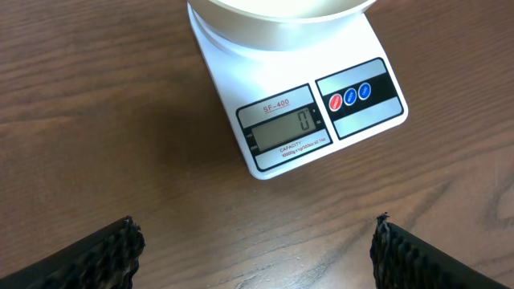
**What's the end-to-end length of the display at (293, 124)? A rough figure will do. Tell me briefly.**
About 2 in.

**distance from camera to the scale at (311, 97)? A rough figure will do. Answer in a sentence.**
That's 9 in.

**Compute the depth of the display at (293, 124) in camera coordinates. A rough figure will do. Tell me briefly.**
Roughly 9 in from the viewpoint.

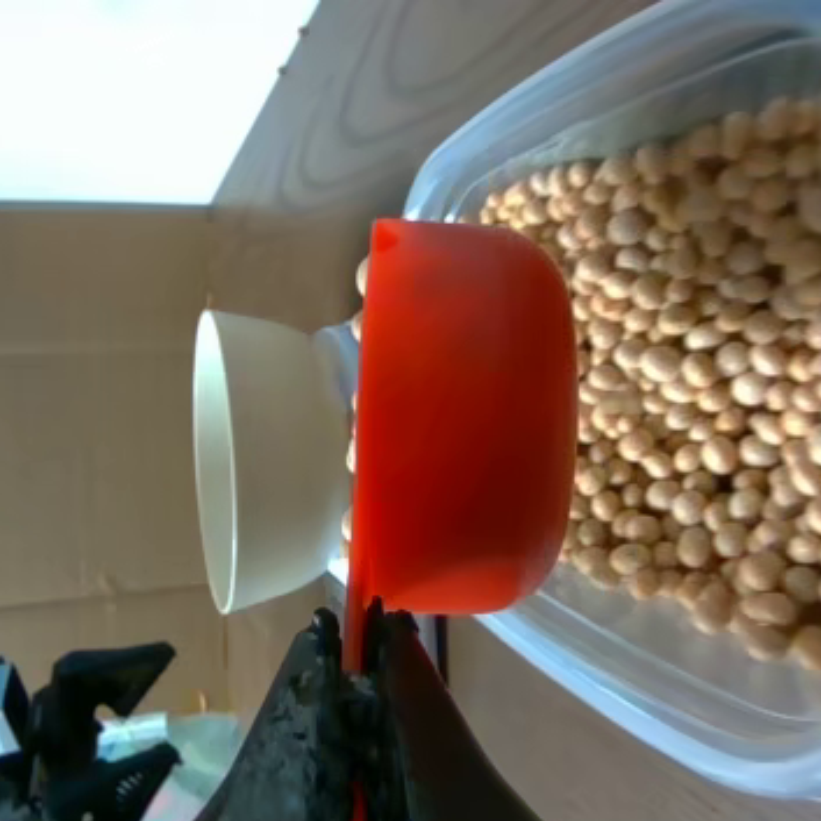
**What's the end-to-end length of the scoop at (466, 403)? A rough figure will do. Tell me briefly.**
About 2 in.

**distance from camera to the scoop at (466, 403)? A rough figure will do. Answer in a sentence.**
That's 4 in.

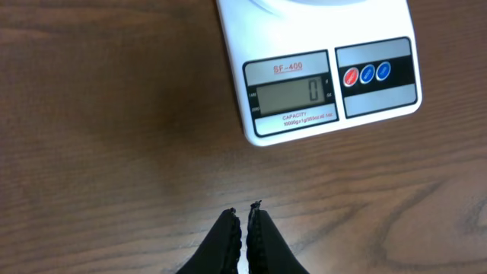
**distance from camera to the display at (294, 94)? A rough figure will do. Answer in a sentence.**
That's 7 in.

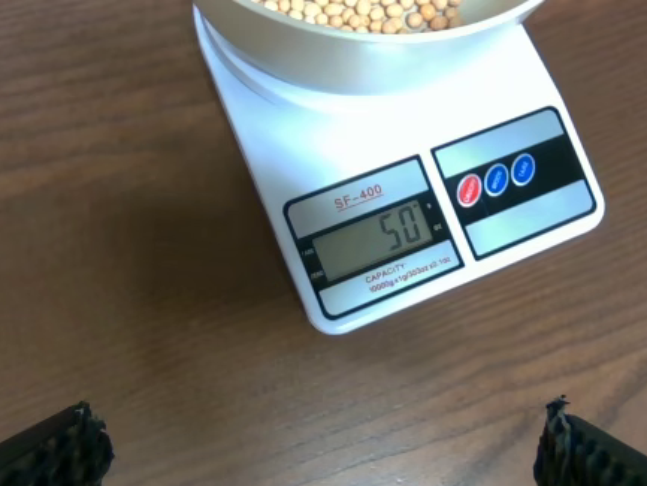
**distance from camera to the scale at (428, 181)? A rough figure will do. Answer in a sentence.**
That's 9 in.

